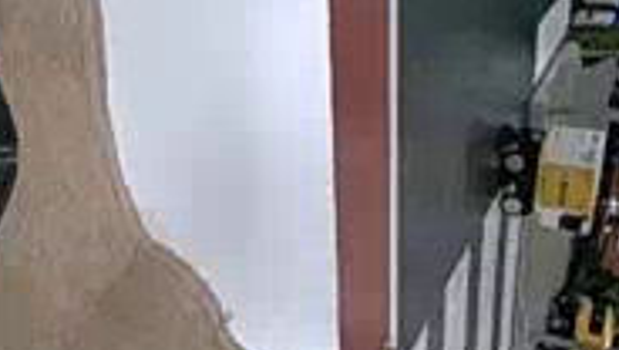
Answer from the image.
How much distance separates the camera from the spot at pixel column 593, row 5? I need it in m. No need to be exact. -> About 8.68 metres.
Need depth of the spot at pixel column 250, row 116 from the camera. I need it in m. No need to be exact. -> 0.42 metres from the camera.
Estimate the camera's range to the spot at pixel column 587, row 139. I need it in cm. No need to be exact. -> It's about 550 centimetres away.
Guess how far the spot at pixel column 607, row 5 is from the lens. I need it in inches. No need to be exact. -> About 340 inches.
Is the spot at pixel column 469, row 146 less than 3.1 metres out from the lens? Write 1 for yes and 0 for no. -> 0
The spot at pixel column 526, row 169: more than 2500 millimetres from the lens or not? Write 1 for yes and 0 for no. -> 1
